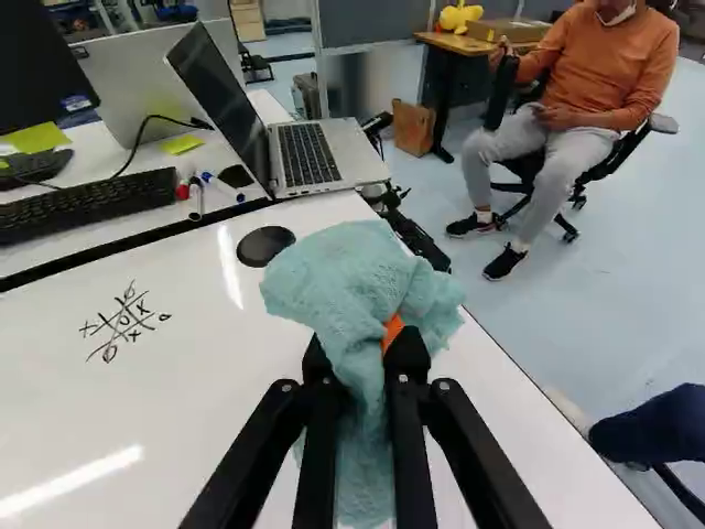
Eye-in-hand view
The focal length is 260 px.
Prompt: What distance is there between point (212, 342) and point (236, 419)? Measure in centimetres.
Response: About 9 cm apart.

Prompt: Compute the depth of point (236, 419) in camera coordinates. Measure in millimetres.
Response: Close to 249 mm.

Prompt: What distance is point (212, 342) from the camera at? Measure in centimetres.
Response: The depth is 30 cm.

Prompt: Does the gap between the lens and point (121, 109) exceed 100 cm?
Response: No

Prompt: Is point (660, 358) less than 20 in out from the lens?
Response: No

